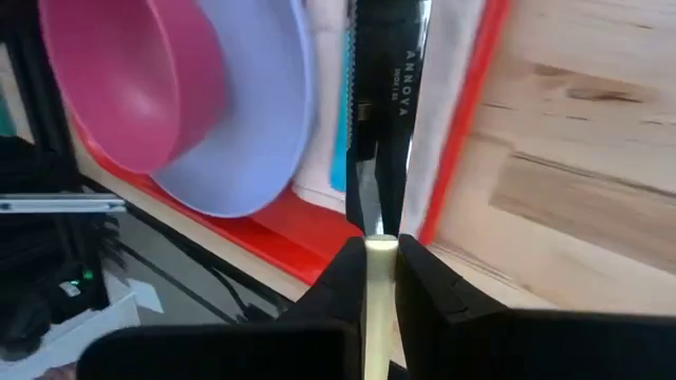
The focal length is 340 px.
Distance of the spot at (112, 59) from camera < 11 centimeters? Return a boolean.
false
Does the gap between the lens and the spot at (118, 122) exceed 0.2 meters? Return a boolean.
true
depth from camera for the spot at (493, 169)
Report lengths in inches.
About 8.3 inches.
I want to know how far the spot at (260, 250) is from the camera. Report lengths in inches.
Looks like 12.8 inches.
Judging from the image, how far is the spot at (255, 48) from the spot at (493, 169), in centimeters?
That's roughly 19.3 centimeters.
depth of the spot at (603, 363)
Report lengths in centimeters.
3.5 centimeters from the camera.
